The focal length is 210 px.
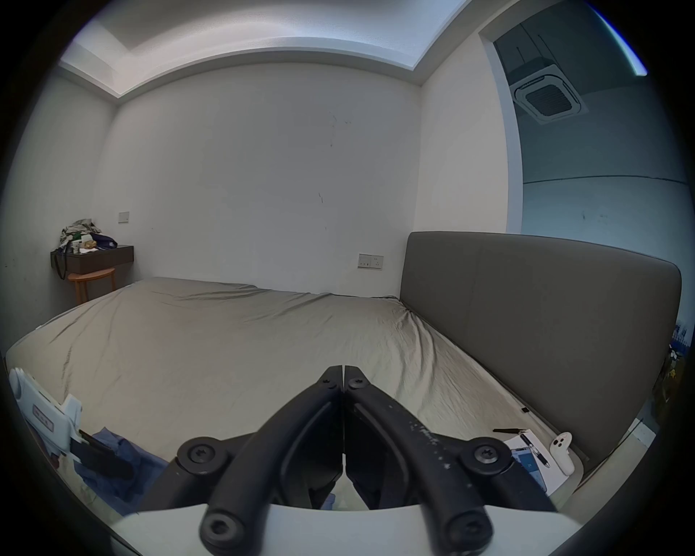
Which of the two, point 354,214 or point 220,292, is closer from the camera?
point 220,292

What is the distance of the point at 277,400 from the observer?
17.14 inches

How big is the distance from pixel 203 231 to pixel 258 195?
0.479 m

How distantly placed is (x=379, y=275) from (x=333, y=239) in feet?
1.357

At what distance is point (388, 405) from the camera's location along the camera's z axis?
0.068m

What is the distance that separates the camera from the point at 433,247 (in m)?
1.055

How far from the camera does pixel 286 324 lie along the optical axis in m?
0.875

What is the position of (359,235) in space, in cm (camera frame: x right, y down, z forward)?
(7.8, -29.7, 138.6)

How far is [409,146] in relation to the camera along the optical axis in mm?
1296

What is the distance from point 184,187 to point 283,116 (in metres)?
0.895

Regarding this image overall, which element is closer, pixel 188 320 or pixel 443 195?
pixel 188 320

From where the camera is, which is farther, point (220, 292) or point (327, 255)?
point (327, 255)

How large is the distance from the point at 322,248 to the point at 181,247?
1.078 metres

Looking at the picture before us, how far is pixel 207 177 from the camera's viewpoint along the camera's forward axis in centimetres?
113.1

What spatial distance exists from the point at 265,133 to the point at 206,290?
1.146m

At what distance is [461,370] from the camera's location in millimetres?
625

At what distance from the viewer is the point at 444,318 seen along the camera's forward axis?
0.902 metres

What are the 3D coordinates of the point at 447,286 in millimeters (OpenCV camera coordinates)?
(474, 35, 903)

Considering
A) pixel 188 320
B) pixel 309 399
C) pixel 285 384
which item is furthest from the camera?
pixel 188 320

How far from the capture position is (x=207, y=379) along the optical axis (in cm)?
43.6

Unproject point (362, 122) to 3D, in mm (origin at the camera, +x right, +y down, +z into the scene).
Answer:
(110, -1143, 1215)

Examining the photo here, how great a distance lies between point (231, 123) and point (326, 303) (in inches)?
59.01

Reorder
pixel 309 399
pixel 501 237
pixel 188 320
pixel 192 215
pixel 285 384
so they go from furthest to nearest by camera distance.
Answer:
pixel 192 215
pixel 188 320
pixel 501 237
pixel 285 384
pixel 309 399
